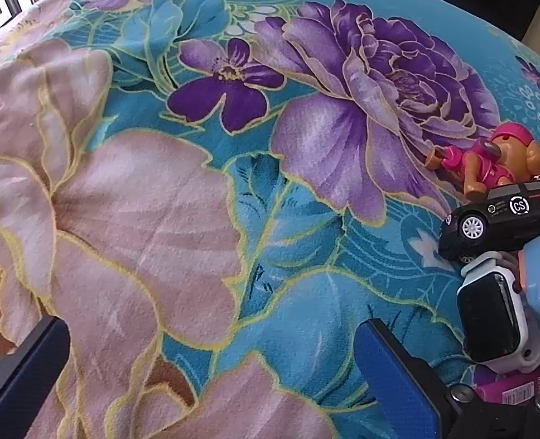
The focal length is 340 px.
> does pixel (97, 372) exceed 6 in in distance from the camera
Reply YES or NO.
NO
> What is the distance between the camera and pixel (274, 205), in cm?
15.3
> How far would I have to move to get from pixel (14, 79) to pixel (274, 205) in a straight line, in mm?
180
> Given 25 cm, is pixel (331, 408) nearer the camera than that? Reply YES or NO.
YES
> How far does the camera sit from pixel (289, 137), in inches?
6.8
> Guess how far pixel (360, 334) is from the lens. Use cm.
11.2
